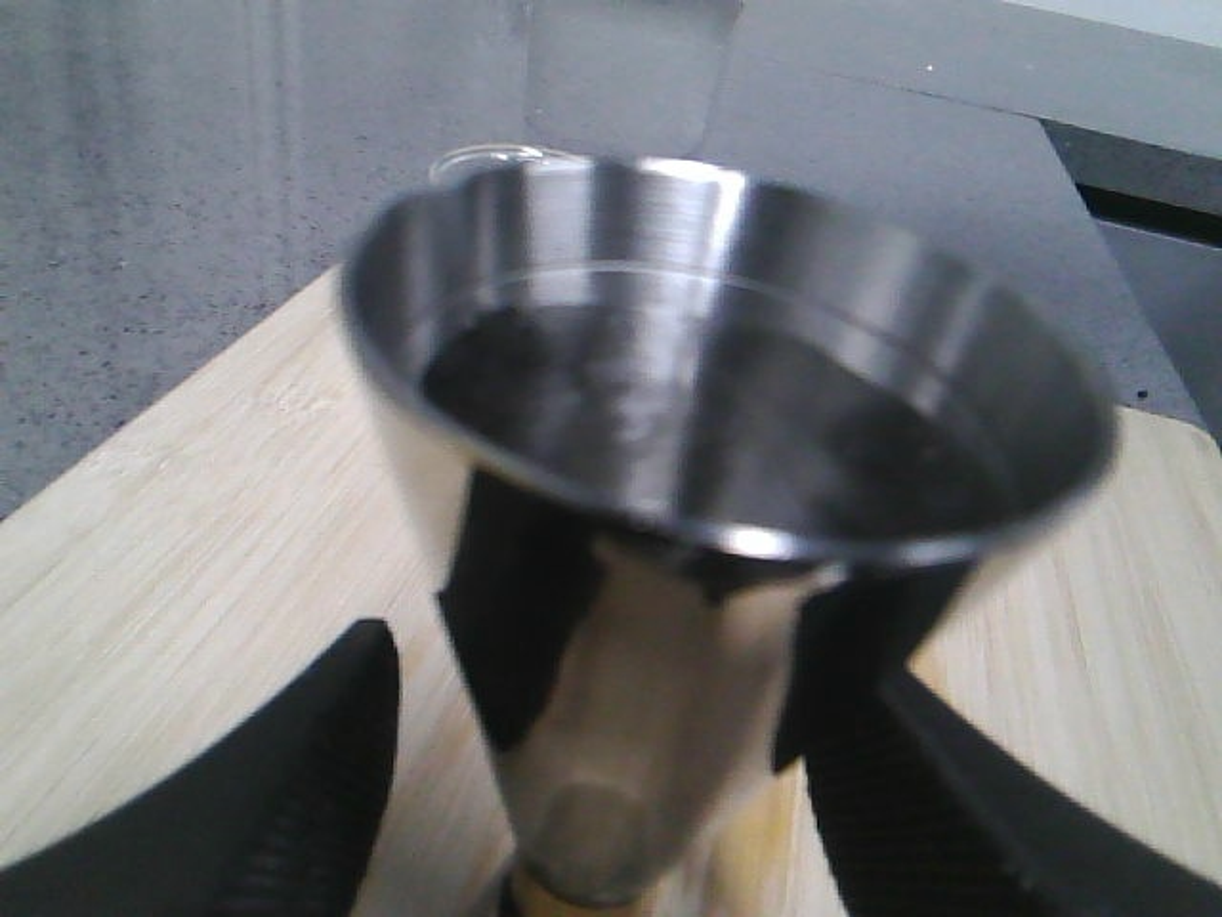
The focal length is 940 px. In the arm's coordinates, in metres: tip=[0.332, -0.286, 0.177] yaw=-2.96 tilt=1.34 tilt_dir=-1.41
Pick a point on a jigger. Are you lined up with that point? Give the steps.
Jigger: at (736, 425)
Going straight down, the gripper lands at: (609, 687)
Gap right in the image ~ 0.008 m
Gap up in the image ~ 0.004 m
Image right, in the arm's axes = (cos(yaw), sin(yaw)) = (cos(-2.96), sin(-2.96)) = (-0.984, -0.181)
Image up, in the arm's axes = (-sin(yaw), cos(yaw)) = (0.181, -0.984)
Move = gap right * image right + gap up * image up = 0.008 * (-0.984, -0.181) + 0.004 * (0.181, -0.984) = (-0.007, -0.005) m
New position = tip + move = (0.332, -0.286) + (-0.007, -0.005) = (0.325, -0.291) m
Distance to move = sqrt((-0.007)**2 + (-0.005)**2) = 0.009 m
Lined up (within 0.02 m)? 0.009 < 0.02, so yes
